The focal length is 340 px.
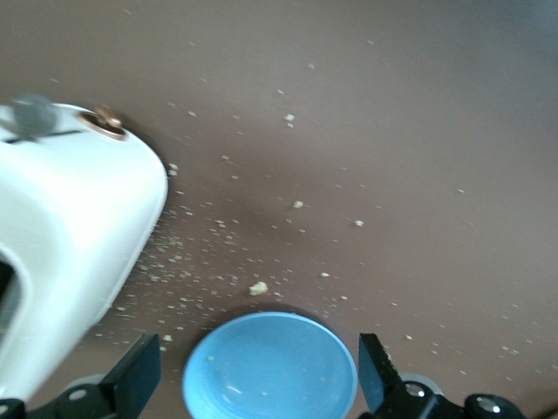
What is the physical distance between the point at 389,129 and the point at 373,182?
0.176 feet

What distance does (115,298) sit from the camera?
14.52 inches

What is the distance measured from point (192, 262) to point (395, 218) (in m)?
0.22

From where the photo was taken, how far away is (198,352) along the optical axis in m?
0.37

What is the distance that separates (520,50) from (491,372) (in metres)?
0.38

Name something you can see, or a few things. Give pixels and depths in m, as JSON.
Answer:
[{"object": "toaster", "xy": [71, 227], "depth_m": 0.184}]

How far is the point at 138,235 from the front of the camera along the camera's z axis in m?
0.29

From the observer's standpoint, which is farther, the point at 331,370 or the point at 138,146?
the point at 331,370

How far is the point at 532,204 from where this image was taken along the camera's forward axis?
364mm

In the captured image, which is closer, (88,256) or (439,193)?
(88,256)

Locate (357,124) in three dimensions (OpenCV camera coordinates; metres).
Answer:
(0.073, -0.087, 0.329)

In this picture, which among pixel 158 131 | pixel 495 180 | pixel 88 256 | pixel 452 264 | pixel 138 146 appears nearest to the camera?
pixel 88 256

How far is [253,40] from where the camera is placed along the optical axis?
11.93 inches

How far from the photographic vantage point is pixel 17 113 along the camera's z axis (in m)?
0.18

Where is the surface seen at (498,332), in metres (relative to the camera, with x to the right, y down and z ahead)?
(0.265, 0.146, 0.410)

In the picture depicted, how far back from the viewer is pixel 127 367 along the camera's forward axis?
120mm

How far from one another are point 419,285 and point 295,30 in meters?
0.30

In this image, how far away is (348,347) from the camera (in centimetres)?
40.4
